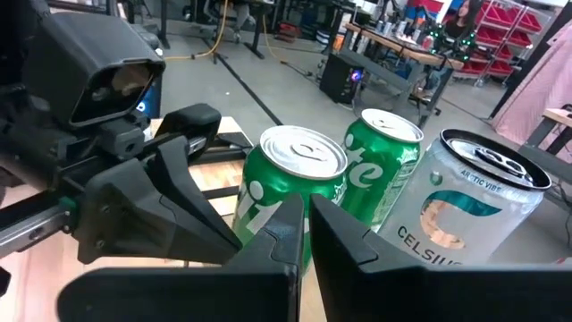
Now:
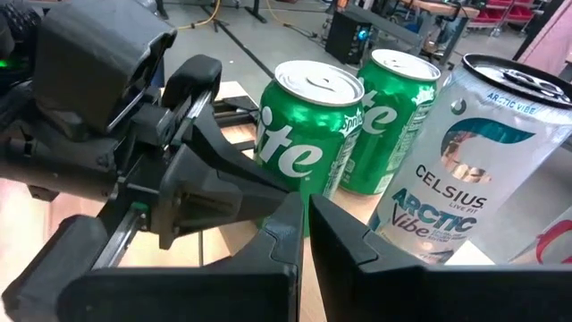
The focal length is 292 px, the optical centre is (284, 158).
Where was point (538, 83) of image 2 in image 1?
[505, 162]
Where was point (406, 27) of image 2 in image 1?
[396, 72]
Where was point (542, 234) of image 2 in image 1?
hidden
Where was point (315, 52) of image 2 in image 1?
[310, 89]
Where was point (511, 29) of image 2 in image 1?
[493, 81]
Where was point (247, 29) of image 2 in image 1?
[245, 63]
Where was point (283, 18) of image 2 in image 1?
[281, 55]
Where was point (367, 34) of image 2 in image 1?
[360, 76]
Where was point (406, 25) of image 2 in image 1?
[396, 71]
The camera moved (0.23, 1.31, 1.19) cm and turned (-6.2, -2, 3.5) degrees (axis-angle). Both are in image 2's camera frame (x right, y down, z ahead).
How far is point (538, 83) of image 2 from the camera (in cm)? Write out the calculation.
Match in image 1: (505, 162)
Lens distortion: small
Without the rotation = (505, 162) rotated by (6.2, 2, -3.5) degrees = (522, 116)
Disparity in y = 116 - 83 = 33 px
Pixels from centre = 116 - 158 = -42 px
Depth = (focal length × move down - pixels from centre × move ahead) / disparity = (292 × 1.31 - (-42) × 1.19) / 33 = (382.52 - (-49.98)) / 33 = 432.5 / 33 = 13.1 cm
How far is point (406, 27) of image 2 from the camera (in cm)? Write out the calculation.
Match in image 1: (396, 72)
Lens distortion: small
Without the rotation = (396, 72) rotated by (6.2, 2, -3.5) degrees = (406, 27)
Disparity in x = 406 - 406 = 0 px, too small to triangulate
Estimated depth ≈ 311.1 cm
